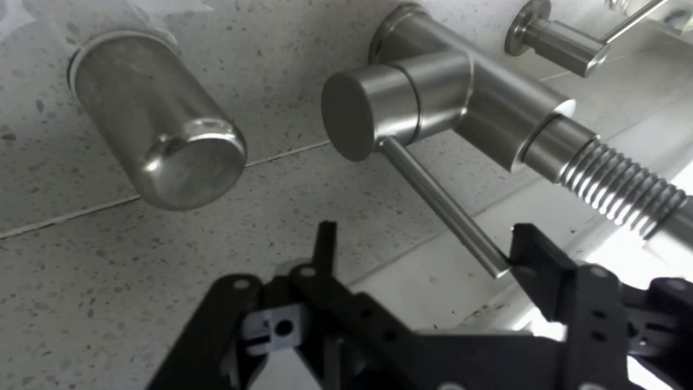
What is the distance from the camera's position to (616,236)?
22.4 centimetres

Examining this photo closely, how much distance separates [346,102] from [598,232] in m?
0.163

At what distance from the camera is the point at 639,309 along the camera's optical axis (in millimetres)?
112

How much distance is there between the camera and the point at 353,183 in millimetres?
257

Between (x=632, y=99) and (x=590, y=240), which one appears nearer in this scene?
(x=590, y=240)

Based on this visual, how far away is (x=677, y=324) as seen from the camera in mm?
108

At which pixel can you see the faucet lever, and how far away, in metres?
(443, 206), 0.168 metres

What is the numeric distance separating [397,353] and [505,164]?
0.160 meters

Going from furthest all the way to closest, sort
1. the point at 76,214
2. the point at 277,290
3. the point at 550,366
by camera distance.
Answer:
the point at 76,214 → the point at 277,290 → the point at 550,366

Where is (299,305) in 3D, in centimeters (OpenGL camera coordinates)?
(-1.4, -3.1, -11.1)

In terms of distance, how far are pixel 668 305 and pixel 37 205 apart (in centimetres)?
24.2

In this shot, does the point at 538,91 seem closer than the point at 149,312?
No

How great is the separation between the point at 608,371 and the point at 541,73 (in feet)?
1.418

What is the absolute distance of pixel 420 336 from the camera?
0.288 ft

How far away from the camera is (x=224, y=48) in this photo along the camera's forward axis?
190 millimetres

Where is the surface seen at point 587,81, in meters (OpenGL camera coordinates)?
(0.287, 0.138, -0.479)

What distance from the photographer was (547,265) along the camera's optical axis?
5.35 inches

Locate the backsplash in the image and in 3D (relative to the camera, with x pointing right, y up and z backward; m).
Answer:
(146, 266), at (-0.094, -0.032, -0.183)

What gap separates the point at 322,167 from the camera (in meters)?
0.261
